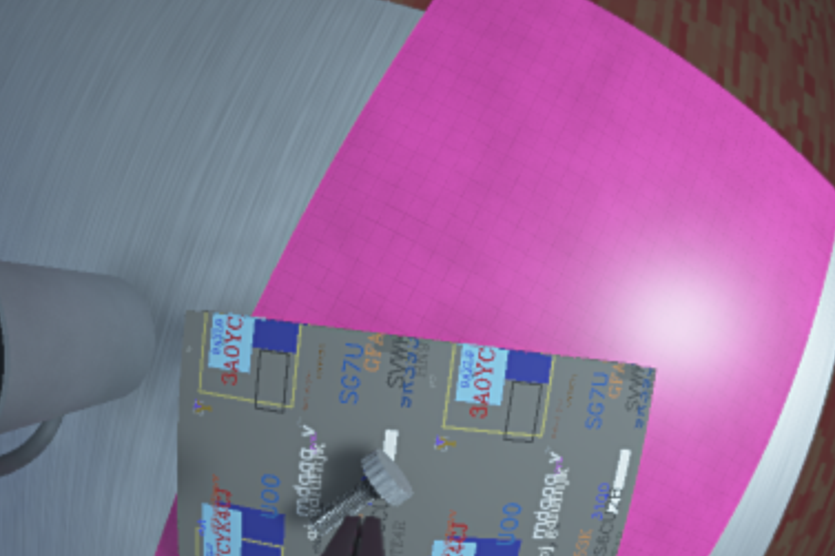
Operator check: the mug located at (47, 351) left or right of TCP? I'd say left.
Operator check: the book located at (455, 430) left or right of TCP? I'd say right.
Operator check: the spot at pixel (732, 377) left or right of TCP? I'd say right.
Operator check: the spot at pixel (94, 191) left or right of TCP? I'd say left.
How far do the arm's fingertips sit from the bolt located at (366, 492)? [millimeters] My estimate: 61 millimeters.
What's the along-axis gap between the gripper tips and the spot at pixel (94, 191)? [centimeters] Something like 9.6 centimeters.
